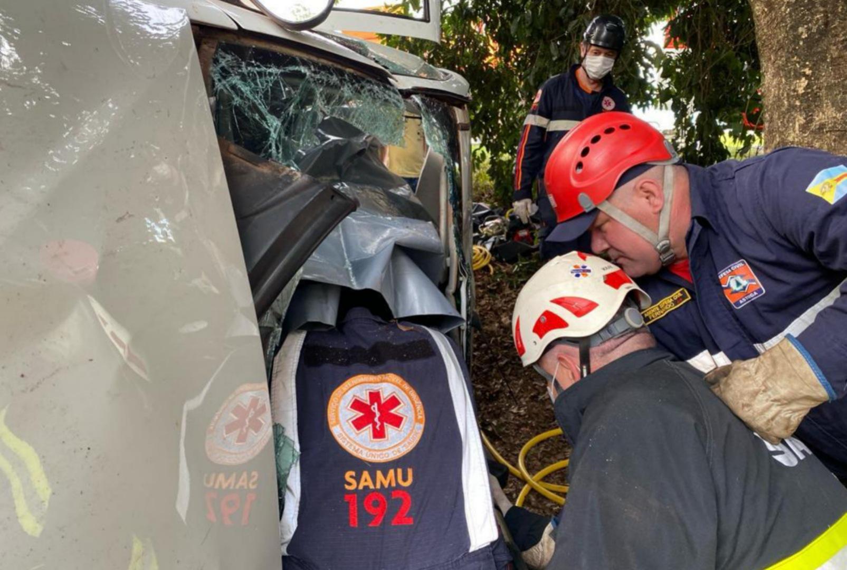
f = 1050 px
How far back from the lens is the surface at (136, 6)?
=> ~1.53 meters.
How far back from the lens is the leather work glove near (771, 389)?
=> ~1.94 meters.
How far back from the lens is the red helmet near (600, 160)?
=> ~2.37 meters.
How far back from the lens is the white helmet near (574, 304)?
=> ~2.04 meters.
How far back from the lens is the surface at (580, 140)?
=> ~2.44 meters.
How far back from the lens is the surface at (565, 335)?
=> ~2.02 meters.
